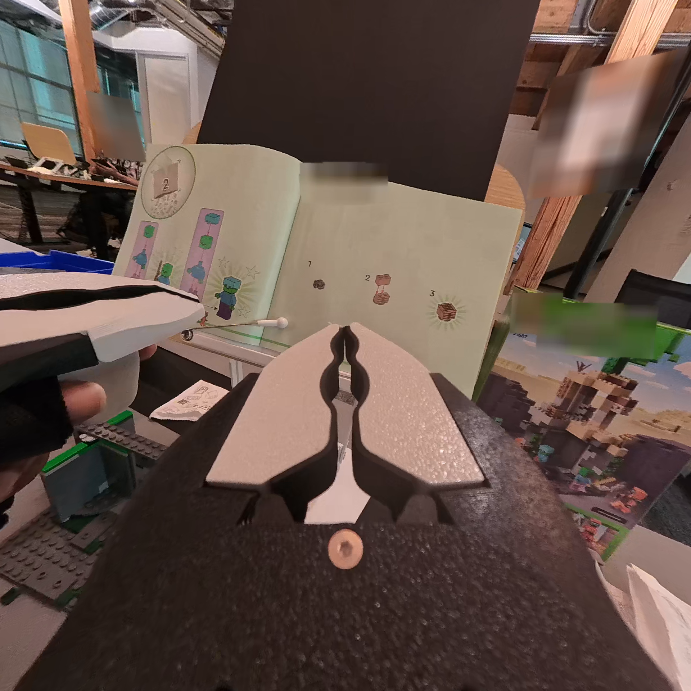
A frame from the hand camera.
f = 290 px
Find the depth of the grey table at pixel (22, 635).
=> around 201 millimetres
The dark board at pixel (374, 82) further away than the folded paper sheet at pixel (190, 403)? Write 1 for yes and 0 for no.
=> 0
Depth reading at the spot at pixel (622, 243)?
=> around 4454 millimetres
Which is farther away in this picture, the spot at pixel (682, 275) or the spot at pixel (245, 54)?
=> the spot at pixel (682, 275)
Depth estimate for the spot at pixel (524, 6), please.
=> around 257 millimetres
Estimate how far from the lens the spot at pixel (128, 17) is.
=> around 3921 millimetres
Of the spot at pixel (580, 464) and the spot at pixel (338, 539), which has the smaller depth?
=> the spot at pixel (338, 539)
